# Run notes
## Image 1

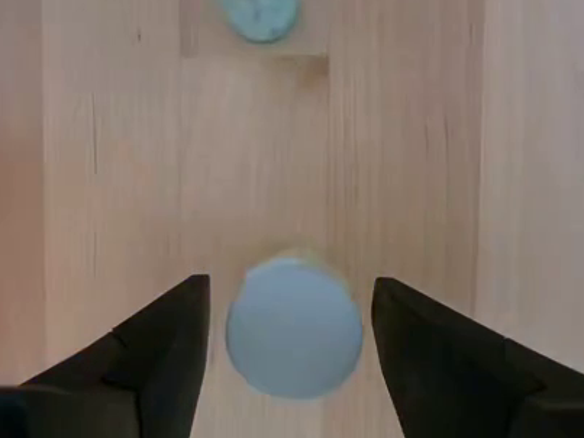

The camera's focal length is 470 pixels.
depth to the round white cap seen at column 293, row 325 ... 4 inches
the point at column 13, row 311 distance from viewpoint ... 6 inches
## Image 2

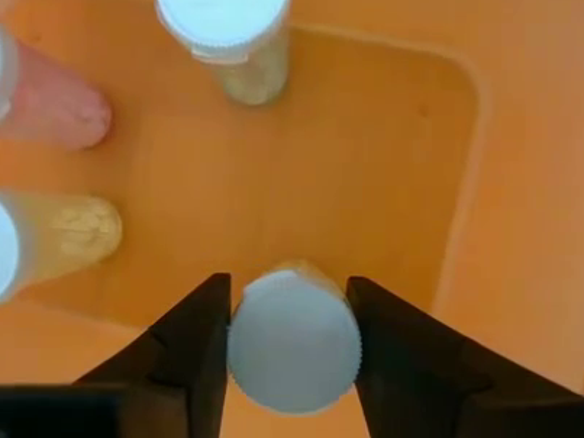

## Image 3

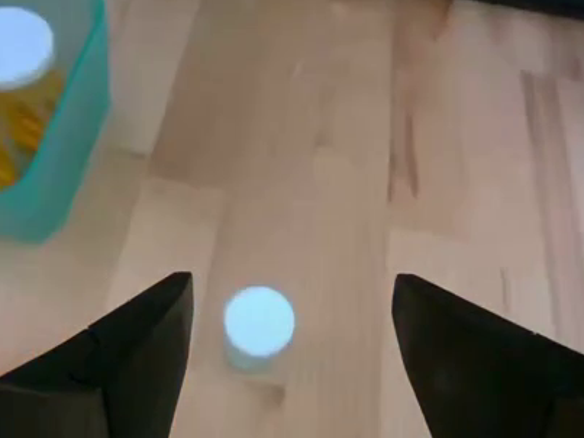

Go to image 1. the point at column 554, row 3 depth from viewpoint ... 6 inches
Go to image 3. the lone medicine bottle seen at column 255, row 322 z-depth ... 7 inches
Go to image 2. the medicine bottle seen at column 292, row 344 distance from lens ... 4 inches
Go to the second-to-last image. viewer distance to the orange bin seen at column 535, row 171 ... 6 inches
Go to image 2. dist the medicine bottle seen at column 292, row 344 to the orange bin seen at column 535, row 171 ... 4 inches
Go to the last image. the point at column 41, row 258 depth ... 9 inches
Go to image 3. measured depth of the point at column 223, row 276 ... 10 inches
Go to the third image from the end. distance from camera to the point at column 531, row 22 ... 6 inches
